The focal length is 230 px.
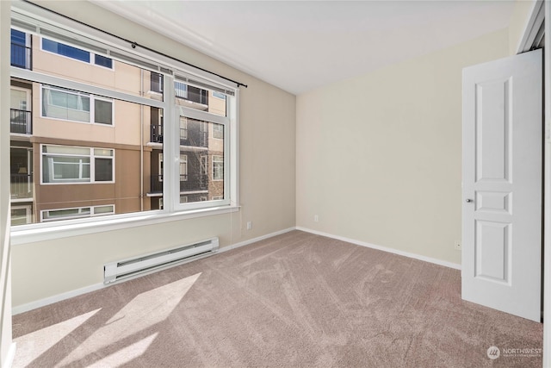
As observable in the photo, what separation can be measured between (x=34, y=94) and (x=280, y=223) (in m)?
3.57

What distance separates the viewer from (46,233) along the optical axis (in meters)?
1.98

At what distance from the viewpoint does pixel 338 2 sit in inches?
82.5

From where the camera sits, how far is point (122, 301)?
2.06m

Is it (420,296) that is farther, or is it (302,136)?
(302,136)

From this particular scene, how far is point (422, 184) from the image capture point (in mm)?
3070

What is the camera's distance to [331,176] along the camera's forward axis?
13.3 feet

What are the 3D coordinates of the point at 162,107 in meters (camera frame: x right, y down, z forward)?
(-1.40, -0.95, 2.79)

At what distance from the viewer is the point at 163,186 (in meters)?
2.83

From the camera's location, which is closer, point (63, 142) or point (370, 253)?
point (63, 142)

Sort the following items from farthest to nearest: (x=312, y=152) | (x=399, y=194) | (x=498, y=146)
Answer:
1. (x=312, y=152)
2. (x=399, y=194)
3. (x=498, y=146)

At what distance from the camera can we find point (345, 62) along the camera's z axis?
3.25 meters

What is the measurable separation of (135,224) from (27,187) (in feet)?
3.02

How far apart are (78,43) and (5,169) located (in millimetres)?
1497

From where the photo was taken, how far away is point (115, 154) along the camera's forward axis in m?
2.50

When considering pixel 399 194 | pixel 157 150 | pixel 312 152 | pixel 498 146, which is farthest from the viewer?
pixel 312 152

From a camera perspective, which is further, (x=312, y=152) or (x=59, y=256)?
(x=312, y=152)

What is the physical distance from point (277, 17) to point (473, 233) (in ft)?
9.13

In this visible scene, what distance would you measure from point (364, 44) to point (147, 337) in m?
3.65

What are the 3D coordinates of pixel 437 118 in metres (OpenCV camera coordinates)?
(2.09, -0.84, 2.91)

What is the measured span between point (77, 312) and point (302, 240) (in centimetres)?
296

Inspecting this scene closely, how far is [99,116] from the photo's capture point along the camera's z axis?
7.81 ft

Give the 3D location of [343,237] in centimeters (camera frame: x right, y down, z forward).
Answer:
(119, 93, 392)
